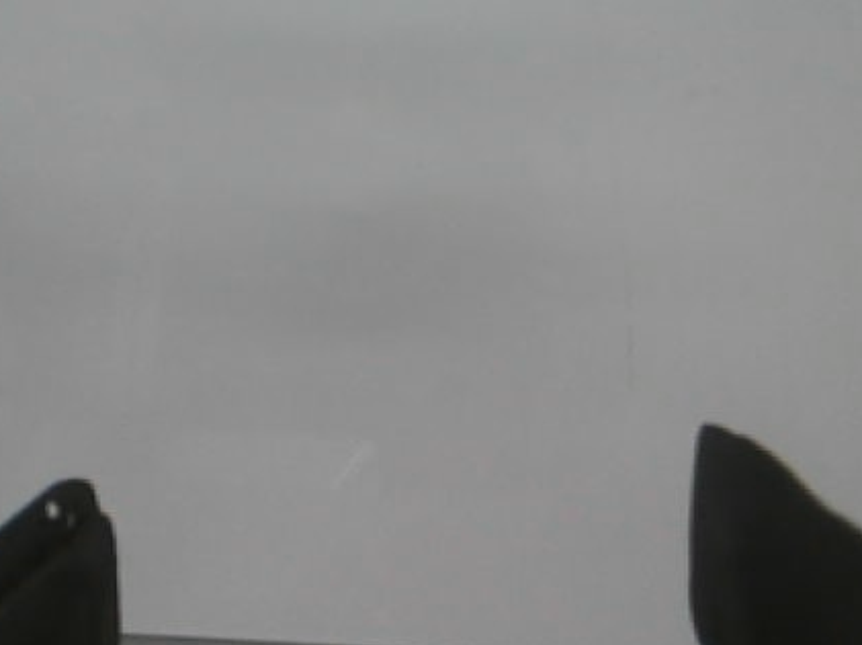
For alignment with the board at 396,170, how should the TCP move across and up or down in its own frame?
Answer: 2 millimetres to the left / 28 millimetres down.
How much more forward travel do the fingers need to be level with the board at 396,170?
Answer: 272 millimetres.
